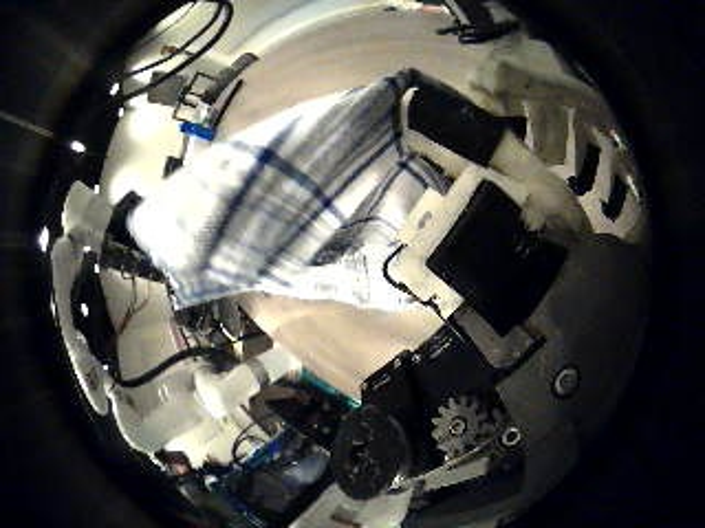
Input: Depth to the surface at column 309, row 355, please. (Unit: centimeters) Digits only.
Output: 34.9
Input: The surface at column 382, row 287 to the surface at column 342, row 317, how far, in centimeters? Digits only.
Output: 11.7
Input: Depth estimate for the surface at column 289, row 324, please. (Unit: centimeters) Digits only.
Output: 37.0
